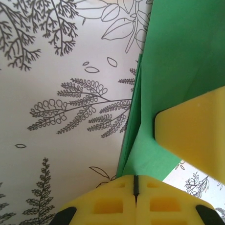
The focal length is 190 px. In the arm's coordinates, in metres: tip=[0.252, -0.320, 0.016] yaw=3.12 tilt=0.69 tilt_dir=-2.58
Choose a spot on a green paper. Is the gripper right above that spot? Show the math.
Green paper: at (194, 55)
Spot straight below the gripper: (132, 182)
Error right in the image ≈ 0.043 m
Error up in the image ≈ 0.067 m
Image right, in the arm's axes = (cos(yaw), sin(yaw)) = (cos(3.12), sin(3.12)) = (-1.000, 0.022)
Image up, in the arm's axes = (-sin(yaw), cos(yaw)) = (-0.022, -1.000)
Move = error right * image right + error up * image up = 0.043 * (-1.000, 0.022) + 0.067 * (-0.022, -1.000) = (-0.044, -0.066) m
Goal = tip + move = (0.252, -0.320) + (-0.044, -0.066) = (0.208, -0.386) m
Length of the move = sqrt((-0.044)^2 + (-0.066)^2) = 0.079 m
Lined up (within 0.02 m)? 0.079 >= 0.02, so no
